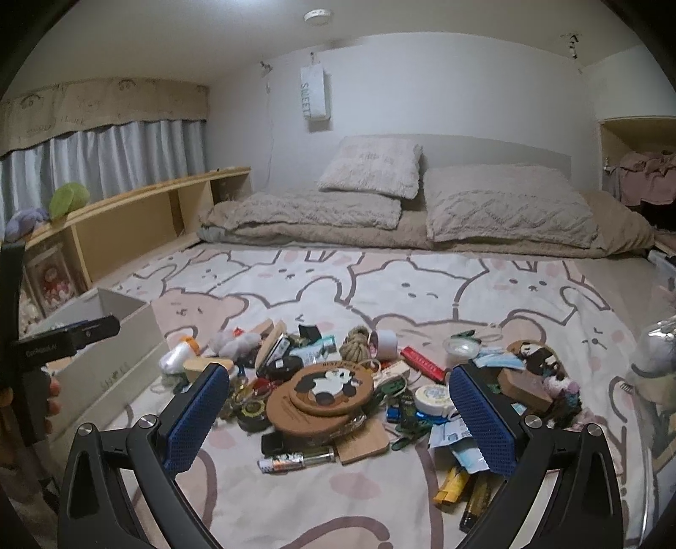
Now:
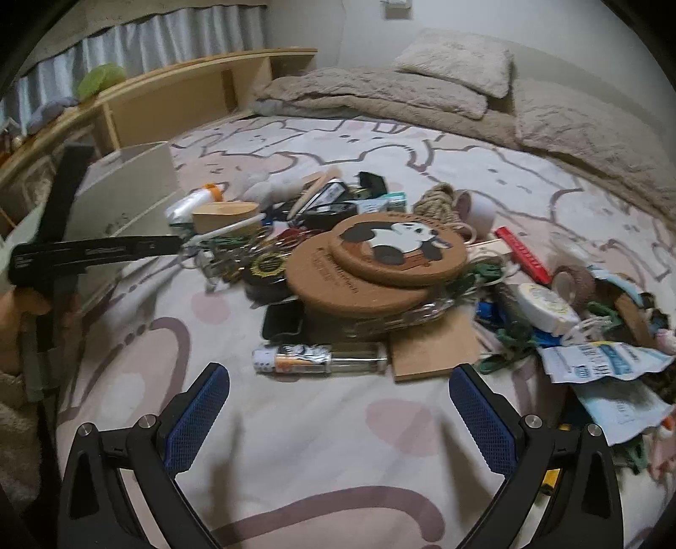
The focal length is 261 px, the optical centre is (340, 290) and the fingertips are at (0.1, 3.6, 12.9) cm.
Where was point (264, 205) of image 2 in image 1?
[235, 358]
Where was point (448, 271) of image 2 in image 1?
[359, 401]
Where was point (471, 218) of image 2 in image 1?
[379, 352]
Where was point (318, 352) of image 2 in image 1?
[295, 456]
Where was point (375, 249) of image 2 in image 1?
[316, 396]
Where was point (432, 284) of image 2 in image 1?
[352, 410]
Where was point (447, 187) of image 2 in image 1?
[362, 329]
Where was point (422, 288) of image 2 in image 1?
[346, 414]
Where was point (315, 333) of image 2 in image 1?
[292, 446]
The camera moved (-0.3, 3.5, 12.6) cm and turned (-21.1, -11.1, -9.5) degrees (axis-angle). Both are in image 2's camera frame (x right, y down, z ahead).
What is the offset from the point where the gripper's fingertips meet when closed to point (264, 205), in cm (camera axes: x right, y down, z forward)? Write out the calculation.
Match in image 1: (235, 358)
Lens distortion: too large to triangulate
Depth by eye ≈ 26.8 cm
Right of the camera ≈ -8.4 cm
Down from the camera ≈ -9.3 cm
From the fingertips = (right, down, depth) - fingertips = (-8.4, -9.3, 26.8) - (0.1, 3.6, 12.9) = (-8.5, -12.9, 13.9) cm
Between the fingers? no
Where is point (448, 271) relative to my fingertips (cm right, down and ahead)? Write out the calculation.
Match in image 1: (359, 401)
Lens distortion: too large to triangulate
Depth by eye ≈ 14.1 cm
Right of the camera ≈ 6.2 cm
Down from the camera ≈ -1.1 cm
From the fingertips = (right, down, depth) - fingertips = (6.2, -1.1, 14.1) - (0.1, 3.6, 12.9) = (6.1, -4.7, 1.2) cm
Between the fingers? no
